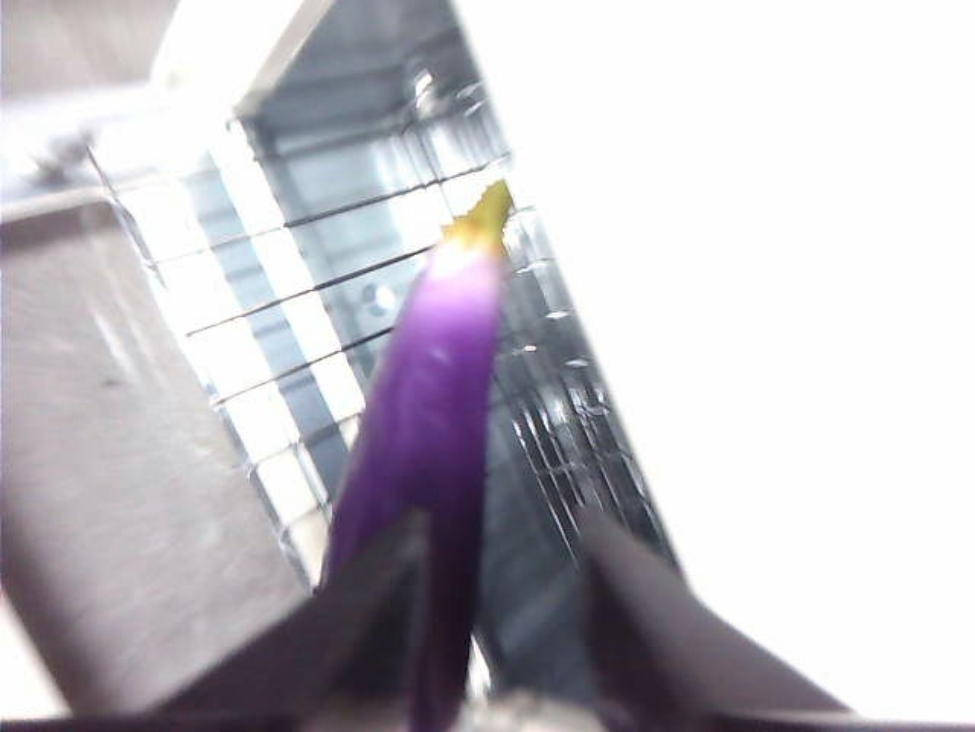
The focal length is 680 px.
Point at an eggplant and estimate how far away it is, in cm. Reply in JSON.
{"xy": [418, 450], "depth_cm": 11.9}
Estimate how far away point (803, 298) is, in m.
0.175
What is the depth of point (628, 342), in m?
0.181
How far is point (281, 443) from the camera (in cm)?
30.5
